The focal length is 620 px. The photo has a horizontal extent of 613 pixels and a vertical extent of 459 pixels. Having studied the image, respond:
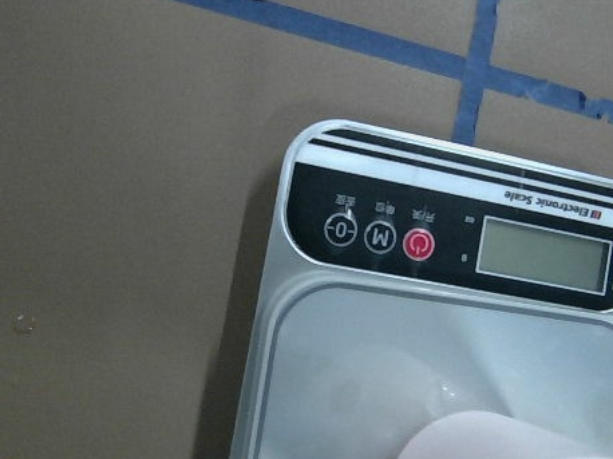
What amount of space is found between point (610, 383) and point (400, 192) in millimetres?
103

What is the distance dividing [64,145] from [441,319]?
14.5cm

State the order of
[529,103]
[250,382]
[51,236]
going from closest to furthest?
[250,382] < [51,236] < [529,103]

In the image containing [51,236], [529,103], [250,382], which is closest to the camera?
[250,382]

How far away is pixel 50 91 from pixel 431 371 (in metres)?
0.165

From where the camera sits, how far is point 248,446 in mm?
201

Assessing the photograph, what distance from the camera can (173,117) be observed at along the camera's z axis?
23.3cm

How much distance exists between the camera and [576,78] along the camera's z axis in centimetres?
25.7

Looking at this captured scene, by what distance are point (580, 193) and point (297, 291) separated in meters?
0.117

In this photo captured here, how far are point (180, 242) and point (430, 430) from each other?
0.111 metres

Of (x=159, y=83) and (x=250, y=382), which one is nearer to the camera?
(x=250, y=382)

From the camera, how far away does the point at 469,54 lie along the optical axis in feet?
0.821

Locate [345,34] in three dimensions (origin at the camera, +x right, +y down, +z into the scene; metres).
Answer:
(0.015, -0.076, 0.243)

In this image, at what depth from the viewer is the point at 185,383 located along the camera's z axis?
23.0cm

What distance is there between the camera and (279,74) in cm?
23.9

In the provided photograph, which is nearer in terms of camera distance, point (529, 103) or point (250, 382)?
point (250, 382)

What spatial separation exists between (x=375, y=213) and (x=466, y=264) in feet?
0.128

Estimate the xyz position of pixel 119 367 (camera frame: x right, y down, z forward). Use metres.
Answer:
(-0.066, 0.049, 0.227)

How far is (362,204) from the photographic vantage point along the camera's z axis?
0.221 meters

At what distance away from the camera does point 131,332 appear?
22.8cm

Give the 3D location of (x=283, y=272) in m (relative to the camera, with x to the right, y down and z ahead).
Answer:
(-0.008, 0.015, 0.216)

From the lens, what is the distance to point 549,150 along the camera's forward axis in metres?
0.254

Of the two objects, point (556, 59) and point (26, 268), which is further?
point (556, 59)
